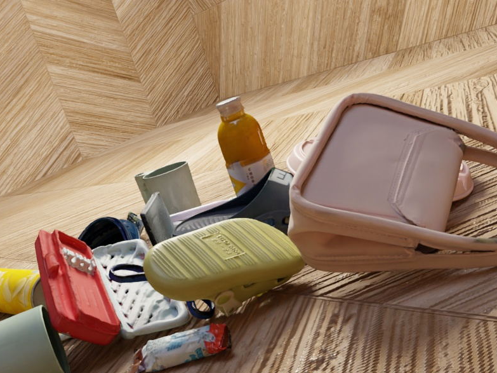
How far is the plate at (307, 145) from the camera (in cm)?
75.0
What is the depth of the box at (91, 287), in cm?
68.8
